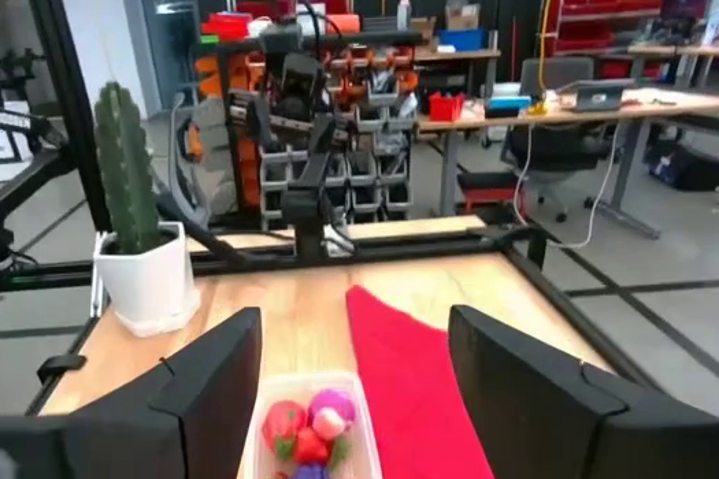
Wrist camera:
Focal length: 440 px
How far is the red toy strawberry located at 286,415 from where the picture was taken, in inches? 18.2
